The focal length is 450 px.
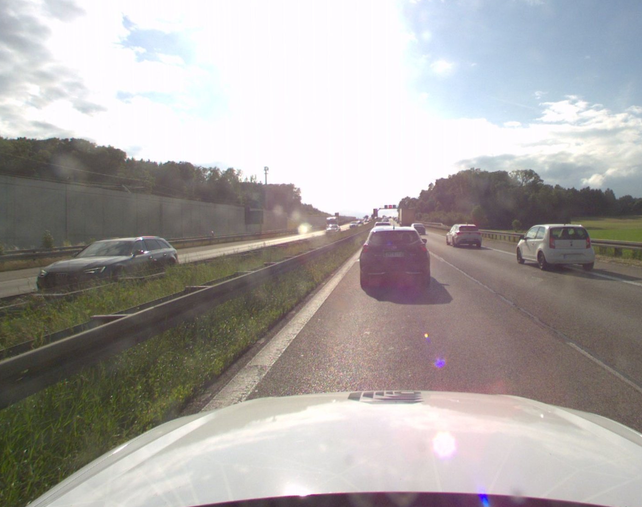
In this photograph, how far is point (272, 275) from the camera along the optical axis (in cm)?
853

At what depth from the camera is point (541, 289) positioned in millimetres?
9501

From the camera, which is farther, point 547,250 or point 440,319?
point 547,250

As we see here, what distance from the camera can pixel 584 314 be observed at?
6.85 meters

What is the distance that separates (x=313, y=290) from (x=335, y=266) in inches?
193

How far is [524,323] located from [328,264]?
9372 millimetres

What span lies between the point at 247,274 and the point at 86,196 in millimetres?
37629

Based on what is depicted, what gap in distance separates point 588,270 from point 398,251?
22.5 ft

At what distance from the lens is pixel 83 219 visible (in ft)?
130

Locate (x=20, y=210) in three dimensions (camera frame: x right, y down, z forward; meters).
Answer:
(-20.24, -3.06, 33.60)

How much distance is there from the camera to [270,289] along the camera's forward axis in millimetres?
8519

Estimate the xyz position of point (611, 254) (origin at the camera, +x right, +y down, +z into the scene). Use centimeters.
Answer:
(1206, 8, 1707)

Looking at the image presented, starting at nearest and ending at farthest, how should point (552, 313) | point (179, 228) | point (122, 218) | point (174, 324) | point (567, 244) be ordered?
1. point (174, 324)
2. point (552, 313)
3. point (567, 244)
4. point (122, 218)
5. point (179, 228)

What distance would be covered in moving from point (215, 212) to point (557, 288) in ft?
201

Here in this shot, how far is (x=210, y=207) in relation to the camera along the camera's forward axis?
65.5 m

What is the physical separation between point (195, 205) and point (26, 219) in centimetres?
2767

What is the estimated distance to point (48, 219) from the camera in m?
36.1

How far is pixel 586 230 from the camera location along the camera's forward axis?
12964mm

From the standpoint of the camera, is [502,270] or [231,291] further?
[502,270]

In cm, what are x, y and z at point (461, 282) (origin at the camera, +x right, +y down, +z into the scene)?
(359, 74, 1096)

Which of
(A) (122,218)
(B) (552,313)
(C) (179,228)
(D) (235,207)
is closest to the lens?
(B) (552,313)

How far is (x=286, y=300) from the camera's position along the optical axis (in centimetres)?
855
